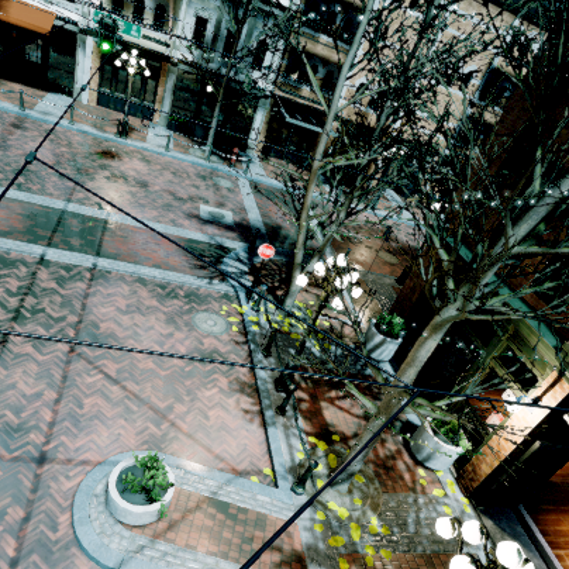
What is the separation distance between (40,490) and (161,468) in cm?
193

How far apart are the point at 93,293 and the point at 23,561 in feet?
22.5

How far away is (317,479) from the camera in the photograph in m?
8.66

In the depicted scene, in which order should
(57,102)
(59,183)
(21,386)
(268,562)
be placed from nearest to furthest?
(268,562) < (21,386) < (59,183) < (57,102)

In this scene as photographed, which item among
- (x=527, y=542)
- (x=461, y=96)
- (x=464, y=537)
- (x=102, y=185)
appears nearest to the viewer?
(x=464, y=537)

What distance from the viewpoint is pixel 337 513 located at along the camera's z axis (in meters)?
8.13

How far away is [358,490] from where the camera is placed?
8.76 meters

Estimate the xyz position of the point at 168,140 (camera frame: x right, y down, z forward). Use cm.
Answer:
(-558, -673, 2231)

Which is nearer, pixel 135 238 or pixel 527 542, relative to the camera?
pixel 527 542

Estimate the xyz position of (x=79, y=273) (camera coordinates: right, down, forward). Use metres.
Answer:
(-5.51, -0.22, 12.04)

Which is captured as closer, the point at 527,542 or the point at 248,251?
the point at 527,542

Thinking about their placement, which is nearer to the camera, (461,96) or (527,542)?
(527,542)

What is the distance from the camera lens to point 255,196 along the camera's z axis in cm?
2201

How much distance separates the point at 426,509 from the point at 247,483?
12.8 feet

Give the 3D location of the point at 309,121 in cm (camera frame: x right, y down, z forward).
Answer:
(139, -936, 2790)

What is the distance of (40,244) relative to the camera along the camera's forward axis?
12.6 m

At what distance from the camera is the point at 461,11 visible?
86.3 feet

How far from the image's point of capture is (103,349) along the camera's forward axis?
993cm

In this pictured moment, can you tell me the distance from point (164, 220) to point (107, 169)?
4.18 m

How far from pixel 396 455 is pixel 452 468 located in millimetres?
1417

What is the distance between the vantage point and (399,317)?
12.9m

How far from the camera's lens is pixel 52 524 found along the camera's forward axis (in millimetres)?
6393

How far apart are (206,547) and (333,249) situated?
14458 mm
